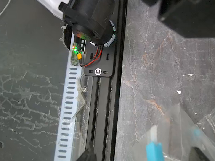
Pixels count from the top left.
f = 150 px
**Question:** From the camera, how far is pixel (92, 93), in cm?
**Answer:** It's about 38.0 cm away.

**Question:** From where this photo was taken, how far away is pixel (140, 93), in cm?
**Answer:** About 34.8 cm.

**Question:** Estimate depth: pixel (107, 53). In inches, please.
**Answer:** About 14.6 in from the camera.

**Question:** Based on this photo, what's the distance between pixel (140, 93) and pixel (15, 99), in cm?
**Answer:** It's about 30.8 cm.

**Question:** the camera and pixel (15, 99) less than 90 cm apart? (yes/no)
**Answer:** yes

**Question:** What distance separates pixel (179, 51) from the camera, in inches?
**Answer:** That's 13.0 in.

